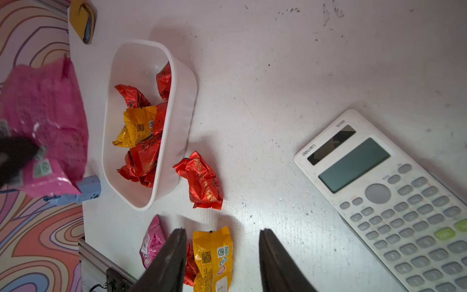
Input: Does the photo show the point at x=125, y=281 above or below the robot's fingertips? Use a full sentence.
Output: The point at x=125, y=281 appears below the robot's fingertips in the photo.
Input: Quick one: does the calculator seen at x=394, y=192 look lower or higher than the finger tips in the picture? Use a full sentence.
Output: In the picture, the calculator seen at x=394, y=192 appears higher than the finger tips.
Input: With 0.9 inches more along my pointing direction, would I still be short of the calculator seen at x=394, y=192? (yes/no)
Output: yes
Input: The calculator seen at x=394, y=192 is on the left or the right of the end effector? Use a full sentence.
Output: Horizontally, the calculator seen at x=394, y=192 is offset from the gripper to the right.
